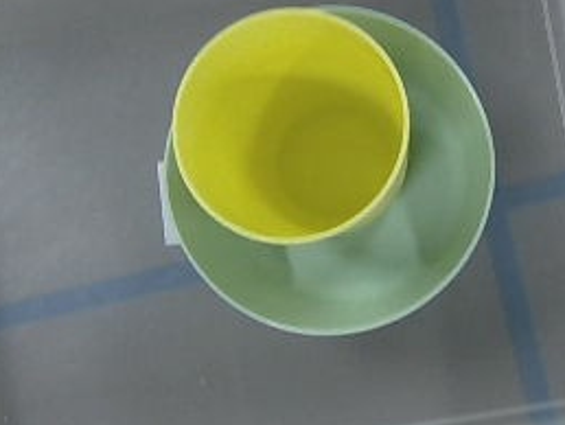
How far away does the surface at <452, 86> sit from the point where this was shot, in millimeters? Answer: It's 372 mm away.
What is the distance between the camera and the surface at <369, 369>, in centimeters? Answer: It's 40.5 cm away.
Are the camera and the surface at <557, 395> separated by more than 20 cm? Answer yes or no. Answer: yes
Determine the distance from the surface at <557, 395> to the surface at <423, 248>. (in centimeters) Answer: I get 7.9 cm.
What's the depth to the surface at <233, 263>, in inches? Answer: 15.5 in.
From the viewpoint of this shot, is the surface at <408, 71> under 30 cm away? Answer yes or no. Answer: no
